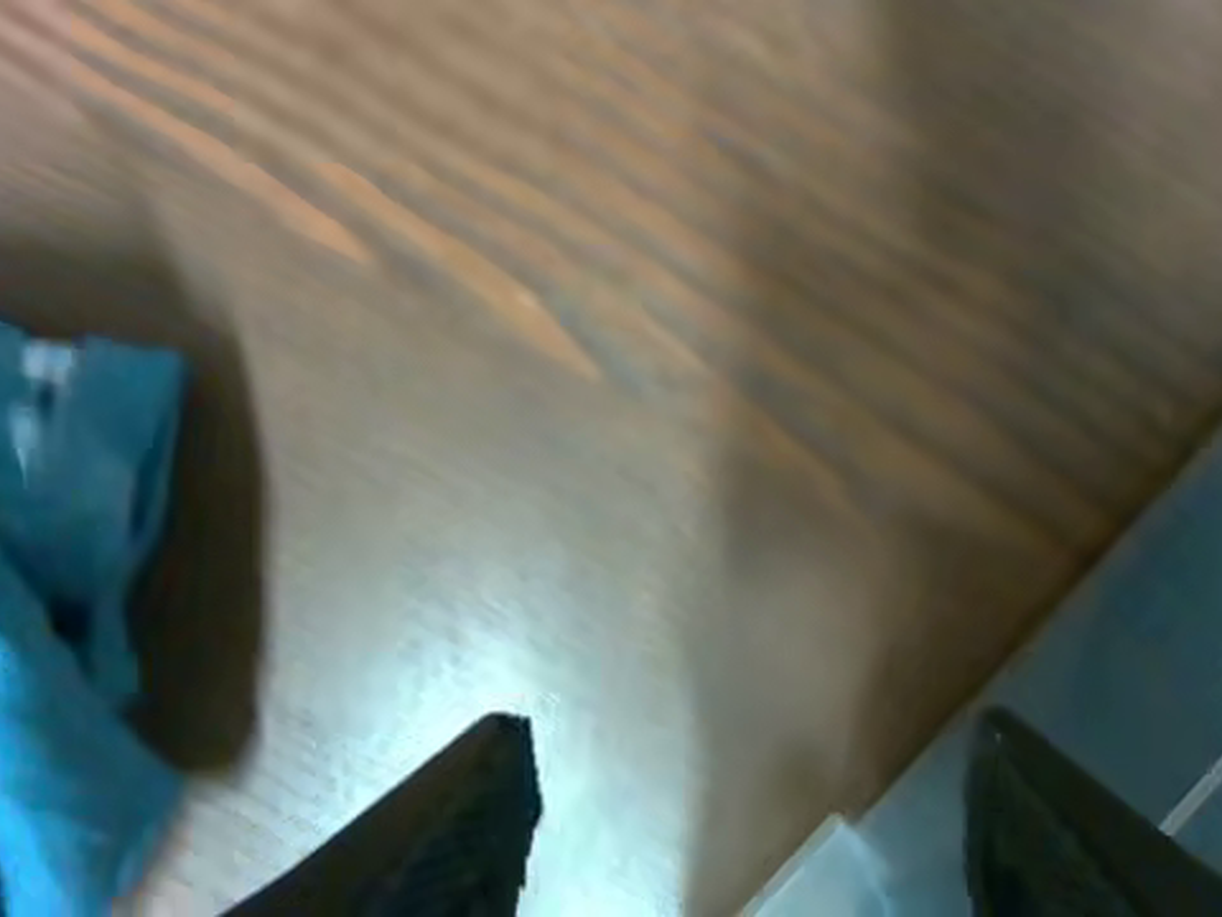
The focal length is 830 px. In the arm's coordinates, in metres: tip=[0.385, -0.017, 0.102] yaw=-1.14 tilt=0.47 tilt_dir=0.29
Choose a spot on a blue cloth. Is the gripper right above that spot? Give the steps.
Blue cloth: at (42, 421)
Spot straight below the gripper: (691, 597)
Gap right in the picture ≈ -0.150 m
Gap up in the picture ≈ 0.040 m
Picture right, in the arm's axes = (cos(yaw), sin(yaw)) = (cos(-1.14), sin(-1.14)) = (0.418, -0.909)
Picture up, in the arm's axes = (-sin(yaw), cos(yaw)) = (0.909, 0.418)
Move = gap right · picture right + gap up · picture up = -0.150 · (0.418, -0.909) + 0.040 · (0.909, 0.418) = (-0.026, 0.153) m
Goal = tip + move = (0.385, -0.017) + (-0.026, 0.153) = (0.359, 0.136) m
Length of the move = √((-0.026)² + 0.153²) = 0.155 m
Lined up (within 0.02 m)? 0.155 ≥ 0.02, so no
